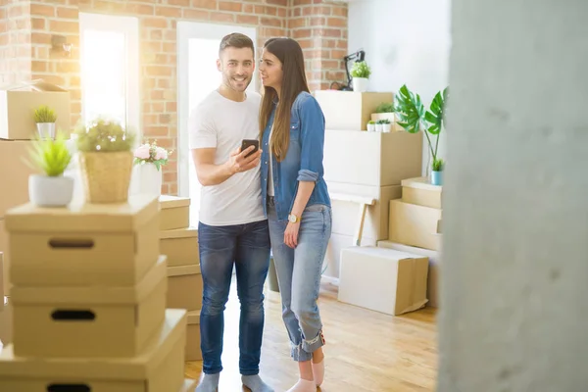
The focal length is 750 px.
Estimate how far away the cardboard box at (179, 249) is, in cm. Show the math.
Endpoints: (159, 247), (198, 247)
Actual span ~ 18.4 cm
Span in the image = 198 - 159 = 39 px
Distance from the camera = focal length * actual span / span in the image = 750 * 18.4 / 39 = 353.8 cm
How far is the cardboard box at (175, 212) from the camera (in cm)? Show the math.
Endpoints: (175, 196), (175, 229)
Actual span ~ 15.9 cm
Span in the image = 229 - 196 = 33 px
Distance from the camera = focal length * actual span / span in the image = 750 * 15.9 / 33 = 361.4 cm
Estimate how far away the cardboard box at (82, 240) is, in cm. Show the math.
Endpoints: (8, 248), (159, 236)
Actual span ~ 37.3 cm
Span in the image = sqrt((159 - 8)**2 + (248 - 236)**2) = 151 px
Distance from the camera = focal length * actual span / span in the image = 750 * 37.3 / 151 = 185.3 cm
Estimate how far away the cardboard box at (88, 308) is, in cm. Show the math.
Endpoints: (12, 334), (165, 302)
Actual span ~ 39.1 cm
Span in the image = sqrt((165 - 12)**2 + (334 - 302)**2) = 156 px
Distance from the camera = focal length * actual span / span in the image = 750 * 39.1 / 156 = 188.0 cm
